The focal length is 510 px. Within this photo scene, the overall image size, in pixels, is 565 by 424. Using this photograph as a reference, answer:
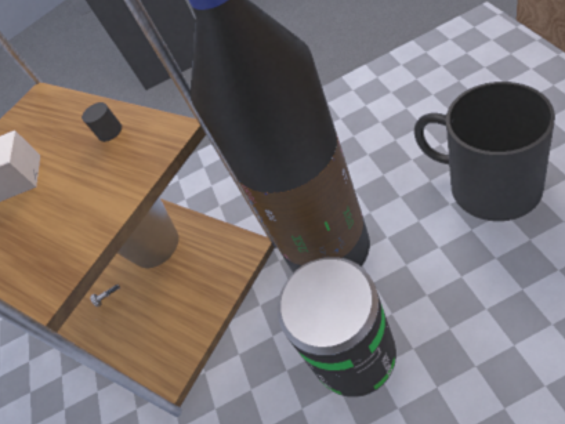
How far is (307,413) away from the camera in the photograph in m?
0.436

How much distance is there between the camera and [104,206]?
369 millimetres

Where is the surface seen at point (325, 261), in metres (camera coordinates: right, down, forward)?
(0.032, 0.037, 0.384)

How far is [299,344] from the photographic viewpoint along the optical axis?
356 millimetres

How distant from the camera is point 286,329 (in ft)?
1.193

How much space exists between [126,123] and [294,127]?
16.4cm

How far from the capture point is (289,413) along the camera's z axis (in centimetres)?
44.1

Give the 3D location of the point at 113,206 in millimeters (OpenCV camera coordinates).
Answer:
(-121, -4, 366)

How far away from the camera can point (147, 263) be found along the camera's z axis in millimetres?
545

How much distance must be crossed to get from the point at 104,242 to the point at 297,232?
0.497ft

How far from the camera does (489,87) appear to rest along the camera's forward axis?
17.71 inches

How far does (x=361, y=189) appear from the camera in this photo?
54.8 centimetres

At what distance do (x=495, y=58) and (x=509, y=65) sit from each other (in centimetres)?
2.0

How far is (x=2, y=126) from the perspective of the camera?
18.59 inches

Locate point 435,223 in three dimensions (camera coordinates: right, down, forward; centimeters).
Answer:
(15.0, 1.0, 49.9)
